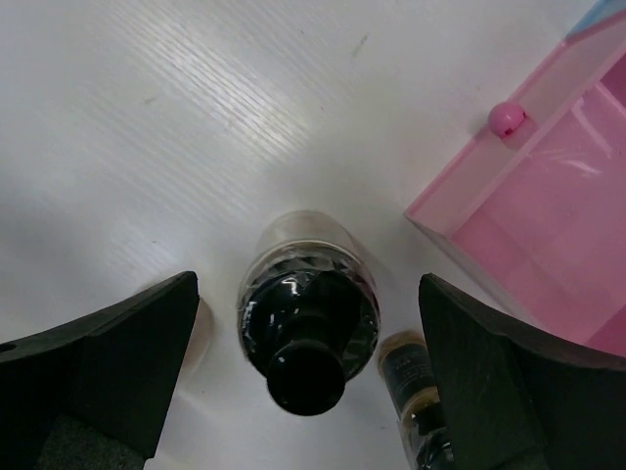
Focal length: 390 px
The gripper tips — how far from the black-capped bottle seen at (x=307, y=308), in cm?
1.2 centimeters
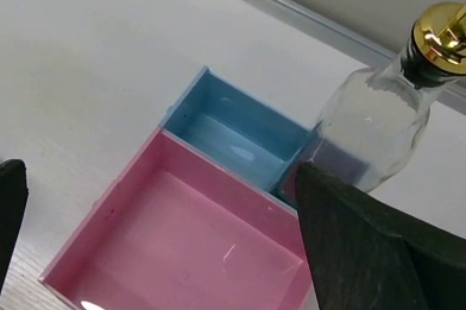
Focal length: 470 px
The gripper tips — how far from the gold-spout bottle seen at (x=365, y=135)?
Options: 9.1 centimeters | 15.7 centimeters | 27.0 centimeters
15.7 centimeters
